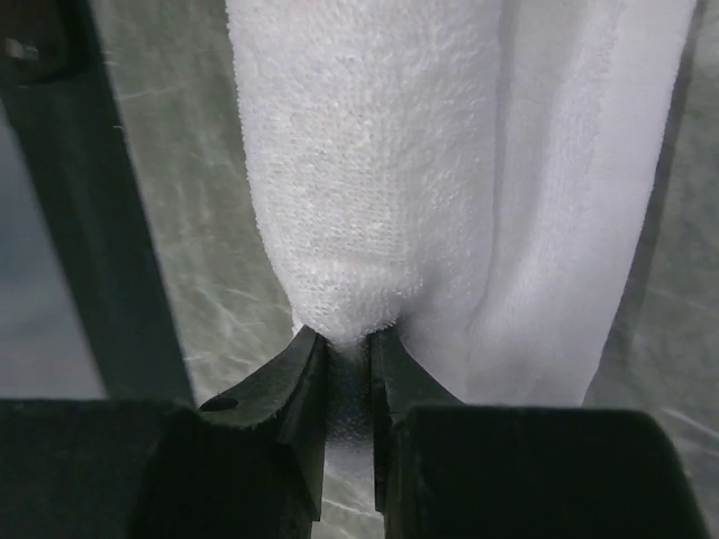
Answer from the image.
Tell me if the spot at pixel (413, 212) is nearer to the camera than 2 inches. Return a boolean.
False
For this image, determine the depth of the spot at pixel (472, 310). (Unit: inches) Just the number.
4.9
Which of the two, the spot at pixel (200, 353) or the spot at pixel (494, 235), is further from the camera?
spot at pixel (200, 353)
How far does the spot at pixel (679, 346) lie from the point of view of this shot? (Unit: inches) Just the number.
4.9
